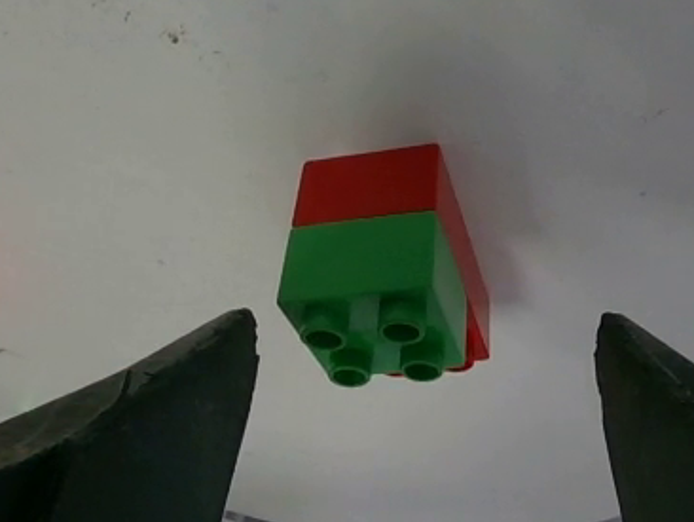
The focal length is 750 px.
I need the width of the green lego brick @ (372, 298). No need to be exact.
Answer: 4 cm
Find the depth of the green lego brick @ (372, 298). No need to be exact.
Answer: 15 cm
